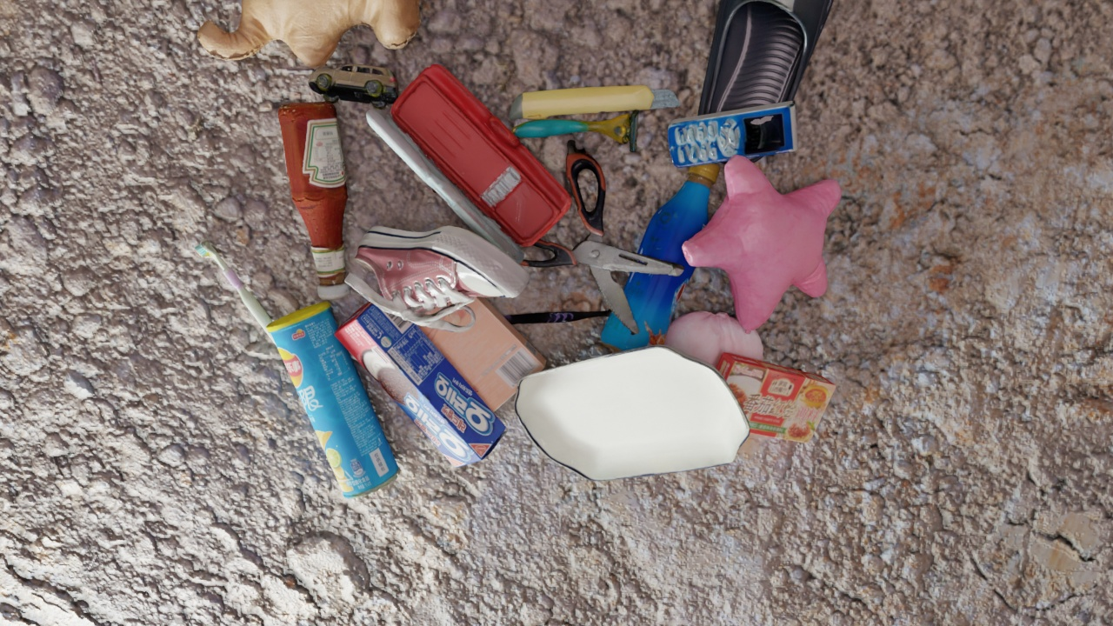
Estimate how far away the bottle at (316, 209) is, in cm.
84.1
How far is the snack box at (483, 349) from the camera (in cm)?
88.1
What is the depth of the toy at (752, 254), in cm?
81.9
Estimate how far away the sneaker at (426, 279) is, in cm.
77.9
